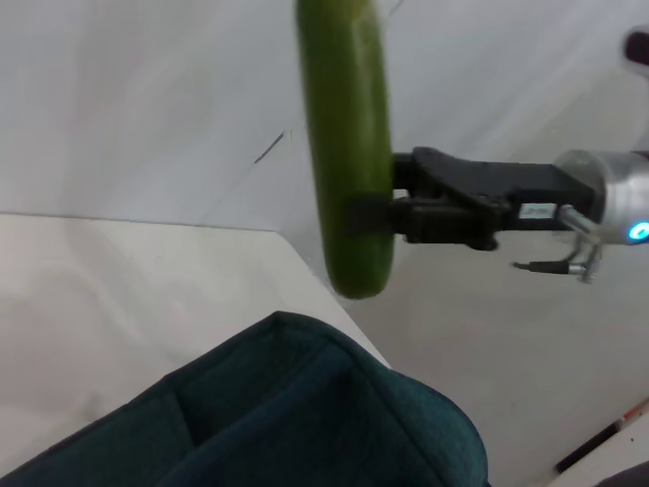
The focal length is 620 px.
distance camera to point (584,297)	5.3ft
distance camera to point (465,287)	5.5ft
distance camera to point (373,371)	0.9ft
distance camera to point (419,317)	5.6ft
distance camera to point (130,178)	1.8ft
